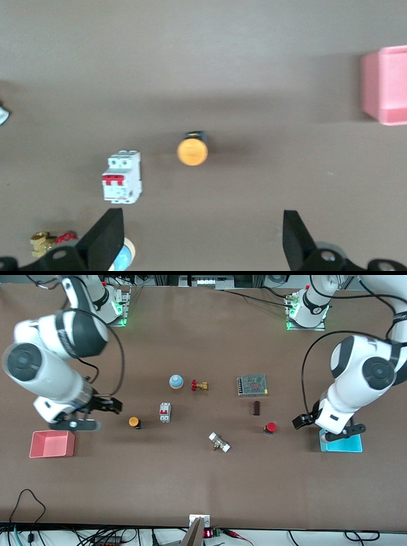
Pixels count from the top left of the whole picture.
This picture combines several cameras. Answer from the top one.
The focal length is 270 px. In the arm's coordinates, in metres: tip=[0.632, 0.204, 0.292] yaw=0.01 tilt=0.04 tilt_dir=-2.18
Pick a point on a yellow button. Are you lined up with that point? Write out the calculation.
Yellow button: pixel (192, 152)
Going straight down, the gripper lands at: (219, 128)
Error right in the image ≈ -0.037 m
Error up in the image ≈ -0.020 m
Image right, in the arm's axes = (cos(yaw), sin(yaw)) = (cos(0.01), sin(0.01)) = (1.000, 0.010)
Image up, in the arm's axes = (-sin(yaw), cos(yaw)) = (-0.010, 1.000)
Move = error right × image right + error up × image up = -0.037 × (1.000, 0.010) + (-0.020) × (-0.010, 1.000) = (-0.037, -0.020) m
Target = tip + move = (0.632, 0.204) + (-0.037, -0.020) = (0.595, 0.184) m
Length of the move = √((-0.037)² + (-0.020)²) = 0.042 m
Lined up (within 0.02 m)? 0.042 ≥ 0.02, so no
